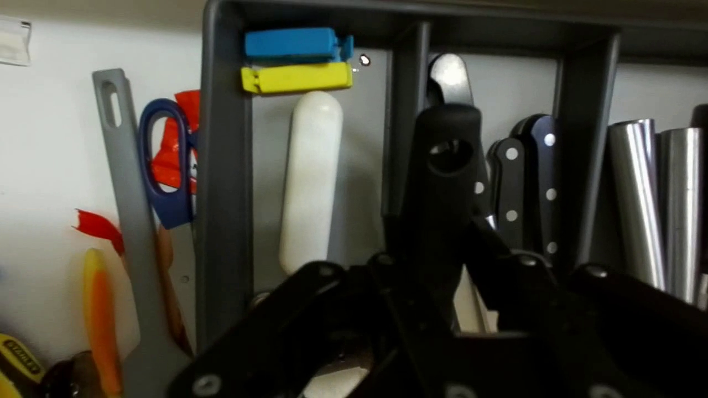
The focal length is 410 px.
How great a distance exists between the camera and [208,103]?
20.5 cm

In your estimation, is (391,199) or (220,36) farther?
(391,199)

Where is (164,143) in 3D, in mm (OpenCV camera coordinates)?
(-123, -36, 260)

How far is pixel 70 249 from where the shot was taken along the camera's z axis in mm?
274

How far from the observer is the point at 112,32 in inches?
9.94

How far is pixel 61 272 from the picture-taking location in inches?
10.89

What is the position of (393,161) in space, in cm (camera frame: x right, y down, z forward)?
(2.3, -2.5, 25.6)

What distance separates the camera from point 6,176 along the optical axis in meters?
0.27

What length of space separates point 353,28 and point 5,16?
216 mm

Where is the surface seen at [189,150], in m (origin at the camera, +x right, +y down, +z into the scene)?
(-0.107, -0.033, 0.259)

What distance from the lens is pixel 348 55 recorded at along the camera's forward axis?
0.760 ft

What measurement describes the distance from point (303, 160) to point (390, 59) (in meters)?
0.08

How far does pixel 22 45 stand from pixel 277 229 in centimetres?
19.5

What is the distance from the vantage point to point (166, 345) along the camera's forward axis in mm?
266

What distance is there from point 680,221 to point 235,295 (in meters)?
0.28

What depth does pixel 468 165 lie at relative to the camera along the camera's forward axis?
145mm

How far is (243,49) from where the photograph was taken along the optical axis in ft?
0.75

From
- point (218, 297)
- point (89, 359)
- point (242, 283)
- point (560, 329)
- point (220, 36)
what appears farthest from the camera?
point (89, 359)

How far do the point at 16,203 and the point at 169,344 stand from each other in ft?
0.45

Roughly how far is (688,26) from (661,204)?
0.10 meters

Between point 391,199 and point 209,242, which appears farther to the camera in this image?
point 391,199

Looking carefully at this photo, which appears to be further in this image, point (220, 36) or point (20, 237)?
point (20, 237)

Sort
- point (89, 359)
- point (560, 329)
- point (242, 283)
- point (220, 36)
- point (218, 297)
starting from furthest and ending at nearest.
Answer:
point (89, 359) → point (242, 283) → point (218, 297) → point (220, 36) → point (560, 329)
